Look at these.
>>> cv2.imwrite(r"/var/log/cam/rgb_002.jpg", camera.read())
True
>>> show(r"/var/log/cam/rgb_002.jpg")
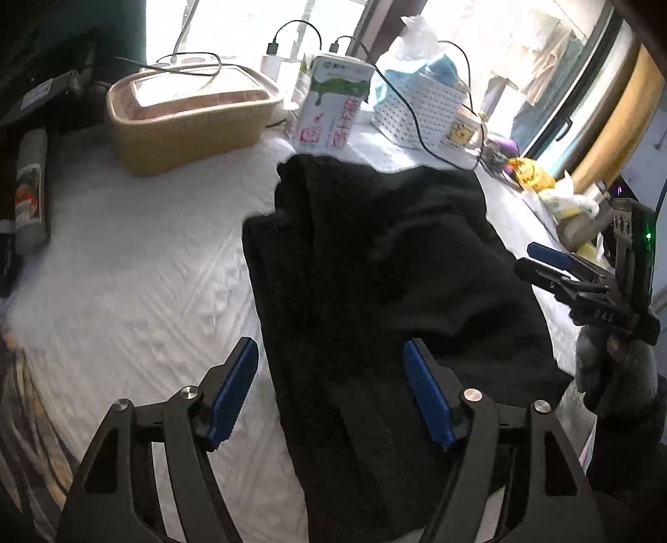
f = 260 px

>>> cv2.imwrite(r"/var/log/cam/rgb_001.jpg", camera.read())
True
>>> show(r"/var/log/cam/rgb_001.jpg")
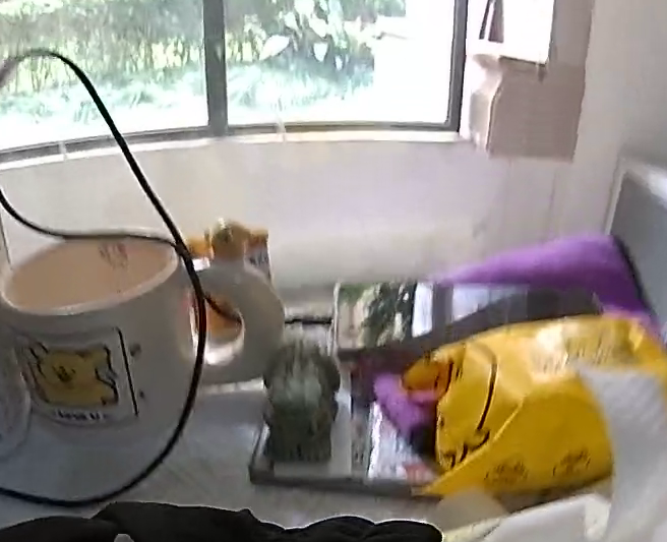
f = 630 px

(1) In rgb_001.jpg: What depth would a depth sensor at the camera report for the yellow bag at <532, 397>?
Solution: 22.3 cm
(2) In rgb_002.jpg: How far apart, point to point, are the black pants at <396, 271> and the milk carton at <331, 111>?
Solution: 18.0 cm
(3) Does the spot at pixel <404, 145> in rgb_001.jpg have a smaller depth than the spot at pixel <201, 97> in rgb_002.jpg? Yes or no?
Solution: no
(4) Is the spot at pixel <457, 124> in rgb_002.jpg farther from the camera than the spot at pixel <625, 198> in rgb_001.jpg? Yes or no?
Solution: no
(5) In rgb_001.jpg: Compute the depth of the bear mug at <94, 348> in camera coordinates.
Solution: 27.0 cm
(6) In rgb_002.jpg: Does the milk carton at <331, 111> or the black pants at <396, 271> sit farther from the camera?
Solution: the milk carton
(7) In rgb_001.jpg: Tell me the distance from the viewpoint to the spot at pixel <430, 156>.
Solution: 194.3 cm
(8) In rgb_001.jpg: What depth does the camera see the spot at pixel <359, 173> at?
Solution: 192.8 cm
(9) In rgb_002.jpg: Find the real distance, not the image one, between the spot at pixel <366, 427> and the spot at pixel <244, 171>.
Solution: 20.9 cm
